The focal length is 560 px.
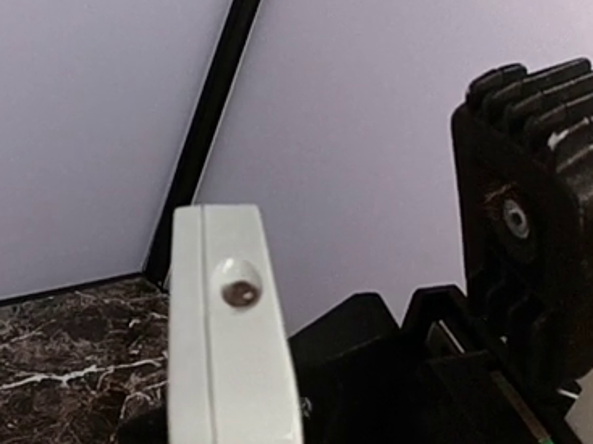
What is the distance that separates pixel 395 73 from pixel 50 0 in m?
0.450

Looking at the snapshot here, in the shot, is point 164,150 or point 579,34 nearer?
point 579,34

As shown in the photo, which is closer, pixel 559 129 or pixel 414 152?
pixel 559 129

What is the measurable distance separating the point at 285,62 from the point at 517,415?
0.746 meters

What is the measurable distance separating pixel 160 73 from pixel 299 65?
0.204 meters

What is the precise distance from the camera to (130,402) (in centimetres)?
56.4

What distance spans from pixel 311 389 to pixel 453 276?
618 millimetres

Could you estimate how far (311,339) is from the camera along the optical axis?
147 millimetres

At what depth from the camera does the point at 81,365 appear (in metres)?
0.586

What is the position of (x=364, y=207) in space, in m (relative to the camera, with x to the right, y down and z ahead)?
(0.095, -0.020, 0.771)

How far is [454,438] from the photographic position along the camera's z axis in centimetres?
12.2

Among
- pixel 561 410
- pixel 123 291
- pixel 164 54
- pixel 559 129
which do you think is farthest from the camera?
pixel 123 291

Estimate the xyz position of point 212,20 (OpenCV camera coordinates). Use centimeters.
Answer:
(-12.2, -30.1, 78.4)

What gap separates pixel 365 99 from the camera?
75.3 cm

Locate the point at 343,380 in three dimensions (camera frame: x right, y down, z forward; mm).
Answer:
(13, 41, 140)

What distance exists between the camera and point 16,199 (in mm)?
615

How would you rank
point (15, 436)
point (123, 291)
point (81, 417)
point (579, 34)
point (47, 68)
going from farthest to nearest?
point (123, 291) > point (579, 34) > point (47, 68) > point (81, 417) > point (15, 436)

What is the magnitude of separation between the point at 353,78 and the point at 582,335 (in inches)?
27.95

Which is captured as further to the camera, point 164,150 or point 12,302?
point 164,150

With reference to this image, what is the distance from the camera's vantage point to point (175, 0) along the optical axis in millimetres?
698

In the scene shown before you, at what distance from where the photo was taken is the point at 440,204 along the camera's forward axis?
71.9 cm

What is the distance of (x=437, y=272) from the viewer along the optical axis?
0.729 meters

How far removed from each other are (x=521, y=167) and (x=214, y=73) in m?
0.801
